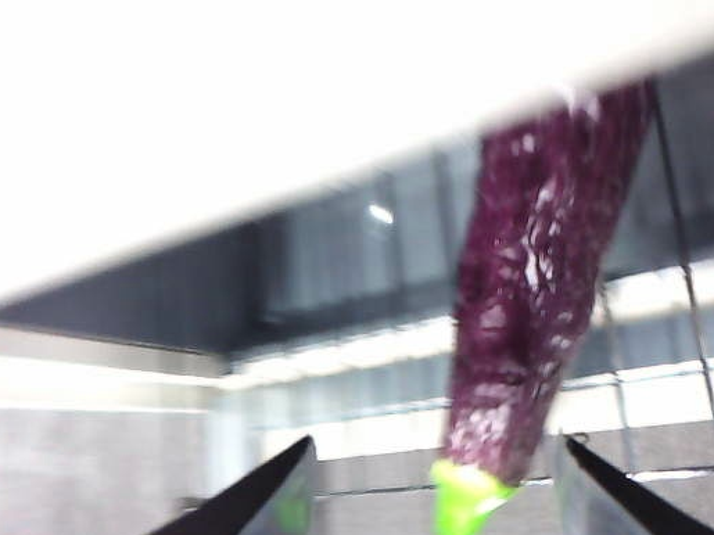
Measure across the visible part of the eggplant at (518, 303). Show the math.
Physical size ~ 3.4 cm
Endpoints: (457, 286), (588, 324)
Size in the image = sqrt((588 - 457)**2 + (324 - 286)**2) = 136 px
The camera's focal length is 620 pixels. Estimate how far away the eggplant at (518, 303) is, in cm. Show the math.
Depth = focal length * physical size / size in the image = 620 * 3.4 / 136 = 15.5 cm
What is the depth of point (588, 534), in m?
0.113
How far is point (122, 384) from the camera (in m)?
0.239
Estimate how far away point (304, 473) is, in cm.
11.6
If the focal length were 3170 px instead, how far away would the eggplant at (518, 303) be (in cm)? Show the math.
Depth = focal length * physical size / size in the image = 3170 * 3.4 / 136 = 79.2 cm
